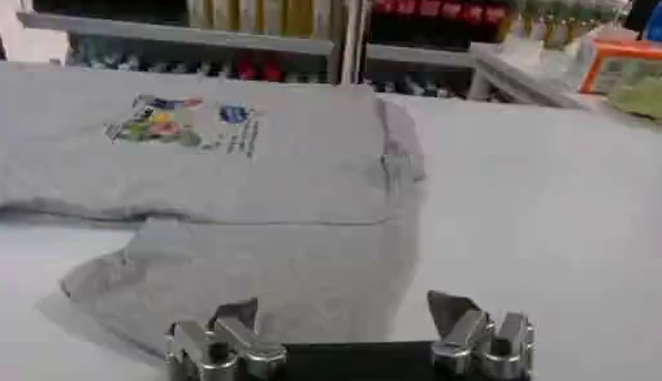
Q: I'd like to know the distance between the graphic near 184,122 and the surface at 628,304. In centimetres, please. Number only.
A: 44.1
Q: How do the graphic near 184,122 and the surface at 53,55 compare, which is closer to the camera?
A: graphic near 184,122
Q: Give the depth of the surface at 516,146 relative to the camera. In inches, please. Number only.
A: 21.0
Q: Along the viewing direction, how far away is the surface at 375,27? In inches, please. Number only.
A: 53.7
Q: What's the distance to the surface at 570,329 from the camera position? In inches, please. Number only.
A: 10.2
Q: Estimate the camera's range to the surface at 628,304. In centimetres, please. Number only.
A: 28.5
